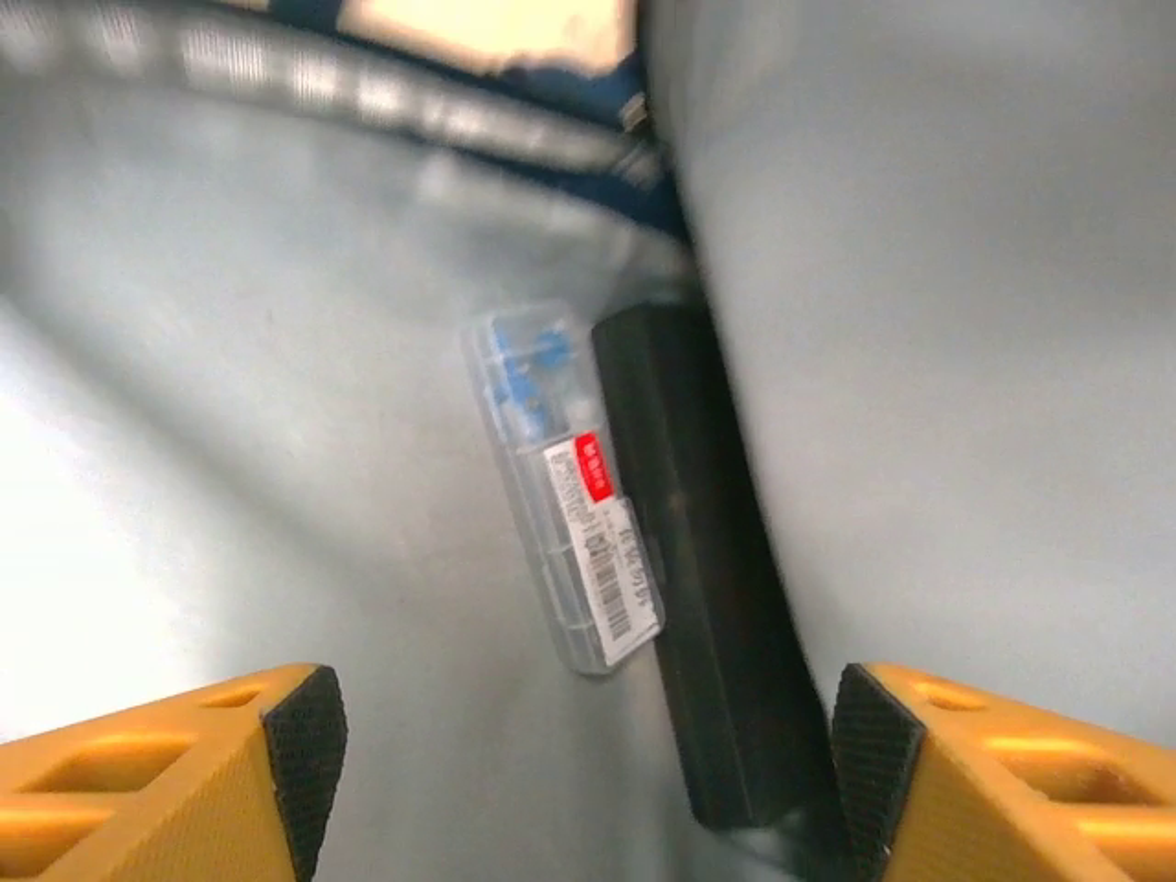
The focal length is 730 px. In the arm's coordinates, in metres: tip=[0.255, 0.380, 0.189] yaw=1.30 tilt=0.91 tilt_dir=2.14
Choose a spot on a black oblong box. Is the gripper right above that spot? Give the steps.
Black oblong box: at (708, 607)
Where the gripper would land: (298, 630)
Error right in the image ≈ 0.133 m
Error up in the image ≈ 0.002 m
Image right, in the arm's axes = (cos(yaw), sin(yaw)) = (cos(1.30), sin(1.30)) = (0.267, 0.964)
Image up, in the arm's axes = (-sin(yaw), cos(yaw)) = (-0.964, 0.267)
Move = error right × image right + error up × image up = 0.133 × (0.267, 0.964) + 0.002 × (-0.964, 0.267) = (0.034, 0.129) m
New position = tip + move = (0.255, 0.380) + (0.034, 0.129) = (0.289, 0.509) m
Length of the move = √(0.034² + 0.129²) = 0.133 m
Lined up (within 0.02 m)? 0.133 ≥ 0.02, so no
